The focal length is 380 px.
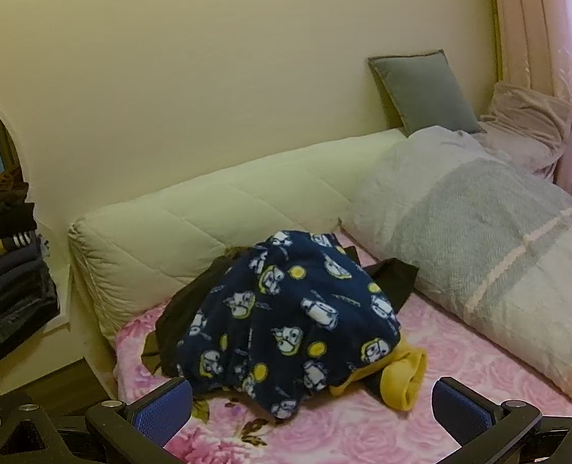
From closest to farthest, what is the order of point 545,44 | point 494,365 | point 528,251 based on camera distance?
1. point 494,365
2. point 528,251
3. point 545,44

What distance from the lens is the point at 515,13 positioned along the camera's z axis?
148.3cm

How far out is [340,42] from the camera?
134.4 cm

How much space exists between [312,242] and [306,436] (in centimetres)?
37.6

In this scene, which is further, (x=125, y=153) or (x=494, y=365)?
(x=125, y=153)

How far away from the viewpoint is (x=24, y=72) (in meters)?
0.879

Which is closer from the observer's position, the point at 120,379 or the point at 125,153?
the point at 120,379

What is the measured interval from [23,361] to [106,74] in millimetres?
872

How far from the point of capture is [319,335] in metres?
0.636

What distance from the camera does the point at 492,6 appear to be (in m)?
1.626

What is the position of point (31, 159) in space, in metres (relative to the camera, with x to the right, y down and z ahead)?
(-0.784, -0.253, 0.970)

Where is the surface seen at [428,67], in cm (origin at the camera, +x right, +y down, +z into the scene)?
(59.1, -72.9, 144.4)

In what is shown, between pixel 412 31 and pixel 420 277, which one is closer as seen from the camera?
pixel 420 277

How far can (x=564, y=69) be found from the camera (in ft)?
4.482

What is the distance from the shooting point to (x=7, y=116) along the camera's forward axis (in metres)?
0.891

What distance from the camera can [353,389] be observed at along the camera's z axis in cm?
69.7

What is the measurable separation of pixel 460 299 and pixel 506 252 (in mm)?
183

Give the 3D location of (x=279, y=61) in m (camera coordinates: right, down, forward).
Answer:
(-0.031, -0.615, 1.266)

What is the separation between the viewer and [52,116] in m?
0.967

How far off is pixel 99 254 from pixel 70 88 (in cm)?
52.6

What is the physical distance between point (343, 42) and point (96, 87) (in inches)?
35.87

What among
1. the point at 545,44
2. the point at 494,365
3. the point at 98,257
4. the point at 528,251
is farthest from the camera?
the point at 545,44

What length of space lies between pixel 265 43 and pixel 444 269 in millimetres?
957
